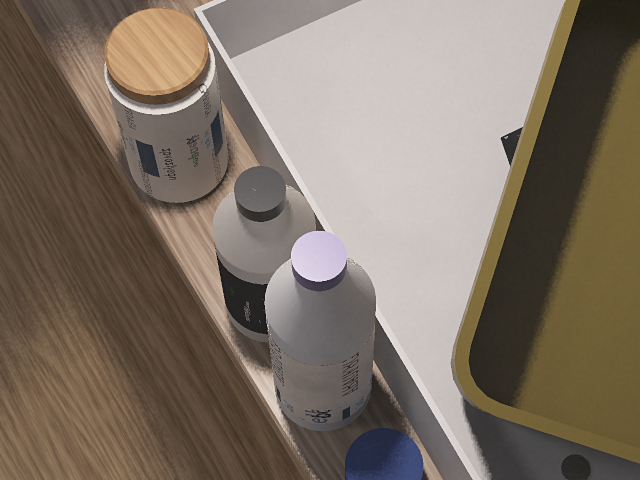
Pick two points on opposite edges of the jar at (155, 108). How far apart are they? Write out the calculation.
True size ≈ 6.9 cm
Opposite edges: (116, 118), (219, 92)
Apparent size = √((219 - 116)² + (118 - 92)²) = 106 px
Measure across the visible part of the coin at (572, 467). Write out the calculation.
True size ≈ 1.8 cm
Opposite edges: (561, 467), (590, 467)
Apparent size = 590 - 561 = 29 px
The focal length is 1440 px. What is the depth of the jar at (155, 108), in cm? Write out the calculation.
Depth = focal length × true size / apparent size = 1440 × 6.9 / 106 = 93.7 cm
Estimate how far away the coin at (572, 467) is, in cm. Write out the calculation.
Depth = focal length × true size / apparent size = 1440 × 1.8 / 29 = 89.4 cm
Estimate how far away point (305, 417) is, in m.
0.92
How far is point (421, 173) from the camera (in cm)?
101.2
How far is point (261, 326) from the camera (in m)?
0.94
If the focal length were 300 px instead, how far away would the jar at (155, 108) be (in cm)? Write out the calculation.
Depth = focal length × true size / apparent size = 300 × 6.9 / 106 = 19.5 cm
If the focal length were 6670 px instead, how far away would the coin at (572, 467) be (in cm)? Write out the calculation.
Depth = focal length × true size / apparent size = 6670 × 1.8 / 29 = 414.0 cm
